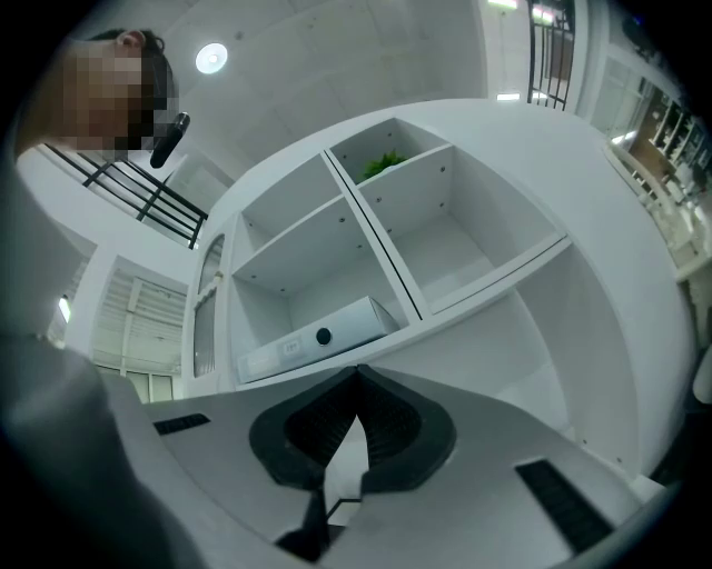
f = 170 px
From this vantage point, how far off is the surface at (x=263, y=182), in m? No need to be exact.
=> 1.19 m from the camera.
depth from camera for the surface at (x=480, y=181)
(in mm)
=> It's 288 mm away.
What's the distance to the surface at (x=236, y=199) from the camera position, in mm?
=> That's 1343 mm.
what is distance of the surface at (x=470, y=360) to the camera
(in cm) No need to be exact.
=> It's about 35 cm away.
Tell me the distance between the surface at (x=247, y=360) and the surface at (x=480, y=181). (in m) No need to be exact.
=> About 0.63 m.
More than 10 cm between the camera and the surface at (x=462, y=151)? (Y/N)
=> Y
